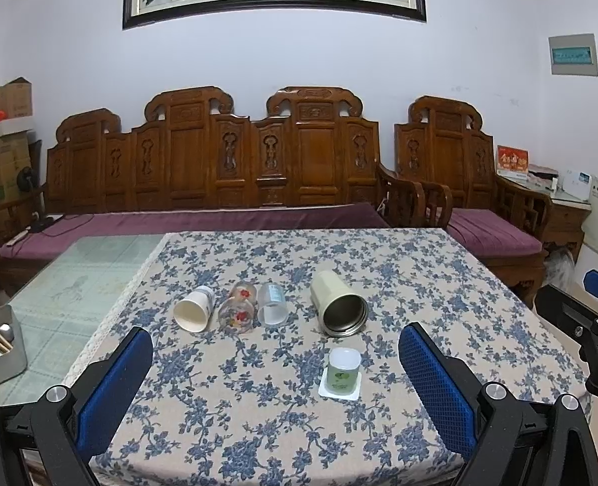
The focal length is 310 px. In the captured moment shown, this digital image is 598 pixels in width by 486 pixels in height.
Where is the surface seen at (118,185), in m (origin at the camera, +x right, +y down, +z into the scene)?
(-1.066, -0.344, 1.581)

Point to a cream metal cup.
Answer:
(337, 309)

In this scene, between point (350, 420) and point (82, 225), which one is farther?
point (82, 225)

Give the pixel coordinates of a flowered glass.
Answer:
[238,307]

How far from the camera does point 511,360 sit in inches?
17.98

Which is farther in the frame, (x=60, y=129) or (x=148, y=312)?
(x=60, y=129)

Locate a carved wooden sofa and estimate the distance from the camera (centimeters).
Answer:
(227, 180), 160.9 centimeters

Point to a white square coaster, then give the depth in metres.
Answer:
(340, 393), 0.428 metres

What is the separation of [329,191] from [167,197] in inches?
35.62

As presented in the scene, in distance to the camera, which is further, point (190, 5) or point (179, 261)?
point (190, 5)

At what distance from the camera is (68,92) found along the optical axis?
4.641 ft

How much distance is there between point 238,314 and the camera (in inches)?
23.63

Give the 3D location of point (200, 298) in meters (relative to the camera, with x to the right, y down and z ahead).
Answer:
(-0.187, 0.107, 0.560)

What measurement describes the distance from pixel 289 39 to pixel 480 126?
1267 mm

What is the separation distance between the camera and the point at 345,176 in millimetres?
1640

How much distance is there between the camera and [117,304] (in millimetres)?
615

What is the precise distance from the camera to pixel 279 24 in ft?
4.586

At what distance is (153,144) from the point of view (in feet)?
5.090

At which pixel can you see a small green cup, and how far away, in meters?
[344,369], 0.407 meters

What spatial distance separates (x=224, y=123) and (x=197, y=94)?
0.237 m

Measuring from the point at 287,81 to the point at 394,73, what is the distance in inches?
24.62

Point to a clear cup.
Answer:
(271, 304)

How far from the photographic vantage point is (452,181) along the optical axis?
1668 mm
